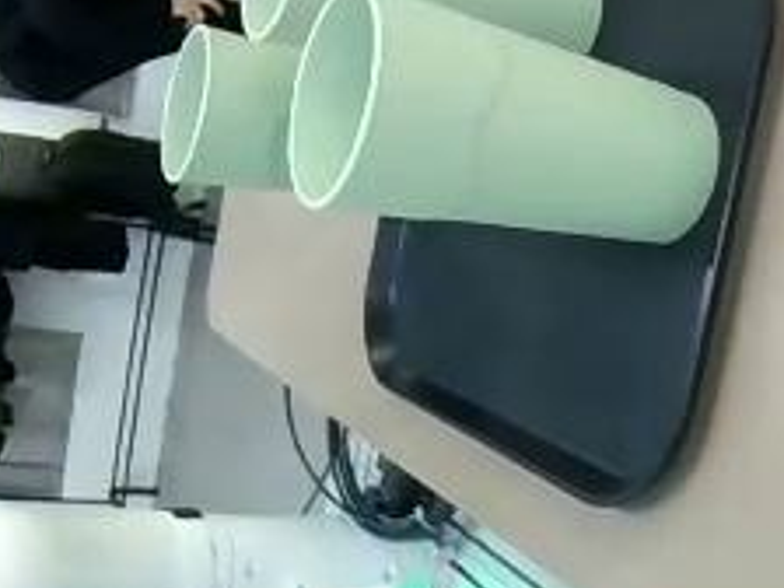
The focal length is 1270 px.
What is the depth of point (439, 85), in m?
0.43
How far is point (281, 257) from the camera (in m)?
0.98
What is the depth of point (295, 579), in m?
1.01
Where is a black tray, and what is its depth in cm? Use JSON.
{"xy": [561, 348], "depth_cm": 60.8}
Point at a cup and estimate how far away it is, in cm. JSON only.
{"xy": [428, 110], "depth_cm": 43.3}
